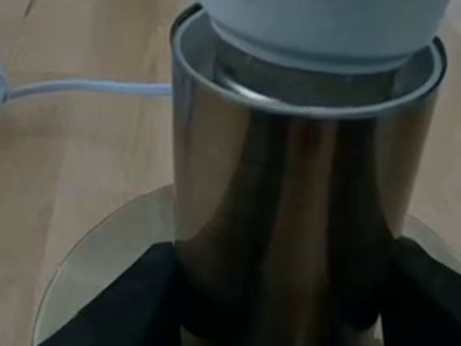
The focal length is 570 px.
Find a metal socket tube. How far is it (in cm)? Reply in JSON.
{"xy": [294, 172], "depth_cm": 7.0}
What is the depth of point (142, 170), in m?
0.26
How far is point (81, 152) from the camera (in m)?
0.27
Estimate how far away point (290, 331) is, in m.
0.09
